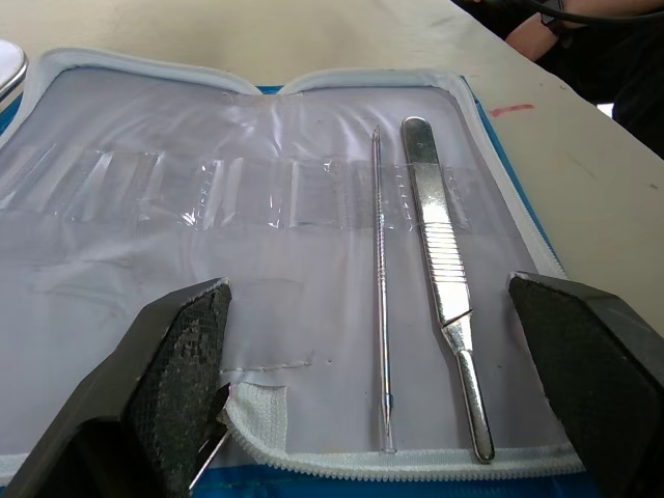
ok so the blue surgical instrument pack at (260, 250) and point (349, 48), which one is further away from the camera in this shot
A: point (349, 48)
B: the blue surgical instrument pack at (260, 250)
A: point (349, 48)
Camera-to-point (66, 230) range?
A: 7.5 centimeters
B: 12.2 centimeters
B: 12.2 centimeters
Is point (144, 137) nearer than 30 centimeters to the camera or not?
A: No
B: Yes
B: Yes
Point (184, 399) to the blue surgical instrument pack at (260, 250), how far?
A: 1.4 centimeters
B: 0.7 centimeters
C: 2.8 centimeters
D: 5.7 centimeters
D: 5.7 centimeters
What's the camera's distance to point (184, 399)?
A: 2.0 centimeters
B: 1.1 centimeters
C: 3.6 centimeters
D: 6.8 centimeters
D: 6.8 centimeters
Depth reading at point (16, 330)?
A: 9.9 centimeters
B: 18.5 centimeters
A: 9.9 centimeters
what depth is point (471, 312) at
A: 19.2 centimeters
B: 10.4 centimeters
B: 10.4 centimeters
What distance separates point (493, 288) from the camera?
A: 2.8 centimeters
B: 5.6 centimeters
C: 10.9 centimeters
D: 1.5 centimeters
C: 10.9 centimeters
